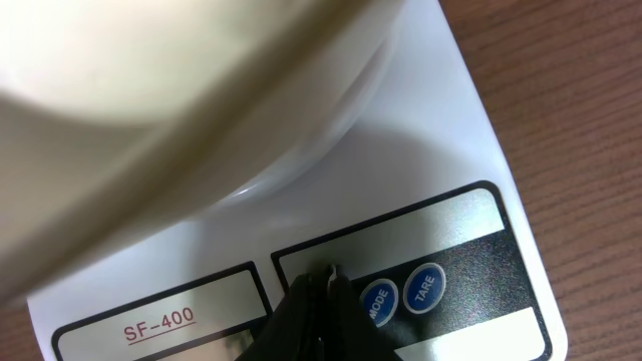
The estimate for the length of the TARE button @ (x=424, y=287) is 15 millimeters.
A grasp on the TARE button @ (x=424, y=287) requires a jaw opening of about 11 millimeters.
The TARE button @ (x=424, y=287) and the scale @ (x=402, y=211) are 23 millimeters apart.
